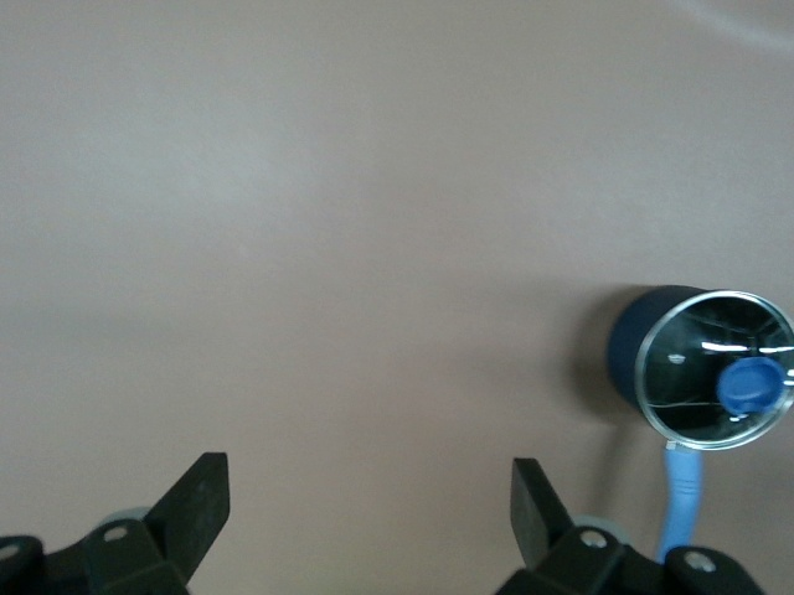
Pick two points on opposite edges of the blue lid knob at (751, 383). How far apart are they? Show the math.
True span ≈ 5.4 cm
Endpoints: (751, 357), (751, 412)
Span in pixels = 412 - 357 = 55 px
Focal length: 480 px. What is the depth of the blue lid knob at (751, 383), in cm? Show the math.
Distance from the camera = focal length * true span / span in pixels = 480 * 5.4 / 55 = 47.1 cm
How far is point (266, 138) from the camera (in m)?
0.53
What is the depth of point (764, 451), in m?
0.60
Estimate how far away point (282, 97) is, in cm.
52.7
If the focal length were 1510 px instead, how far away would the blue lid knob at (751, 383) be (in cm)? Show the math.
Distance from the camera = focal length * true span / span in pixels = 1510 * 5.4 / 55 = 148.3 cm
